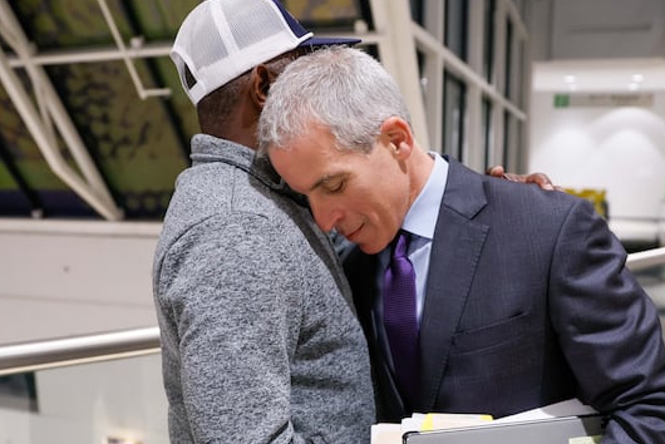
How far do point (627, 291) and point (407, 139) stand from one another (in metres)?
0.47

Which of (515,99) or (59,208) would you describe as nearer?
(59,208)

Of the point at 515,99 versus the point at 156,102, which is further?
the point at 515,99

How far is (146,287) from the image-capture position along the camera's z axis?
700 centimetres

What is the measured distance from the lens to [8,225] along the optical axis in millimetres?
7311

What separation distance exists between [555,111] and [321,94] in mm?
17275

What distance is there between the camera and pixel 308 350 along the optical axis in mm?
1061

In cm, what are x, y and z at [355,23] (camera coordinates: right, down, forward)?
(17, -146, 451)

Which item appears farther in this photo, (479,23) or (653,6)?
(653,6)

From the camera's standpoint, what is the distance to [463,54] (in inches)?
300

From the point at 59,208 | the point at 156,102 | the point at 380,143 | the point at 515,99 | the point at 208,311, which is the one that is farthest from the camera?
the point at 515,99

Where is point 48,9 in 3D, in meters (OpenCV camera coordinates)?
(-2.50, -1.87, 5.44)

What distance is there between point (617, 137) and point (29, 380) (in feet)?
56.0

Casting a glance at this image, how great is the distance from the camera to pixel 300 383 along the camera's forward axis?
1078 millimetres

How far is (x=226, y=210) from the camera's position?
3.12 feet

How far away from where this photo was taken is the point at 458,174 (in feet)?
3.94

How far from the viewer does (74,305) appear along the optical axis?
7.43 metres

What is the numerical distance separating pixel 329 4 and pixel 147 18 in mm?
1739

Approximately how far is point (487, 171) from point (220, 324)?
82 cm

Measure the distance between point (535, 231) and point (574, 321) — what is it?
170 millimetres

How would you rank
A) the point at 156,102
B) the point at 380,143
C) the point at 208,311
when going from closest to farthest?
the point at 208,311
the point at 380,143
the point at 156,102

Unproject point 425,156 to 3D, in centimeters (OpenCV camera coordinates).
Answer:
(19, -13, 122)

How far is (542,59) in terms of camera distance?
13.1m
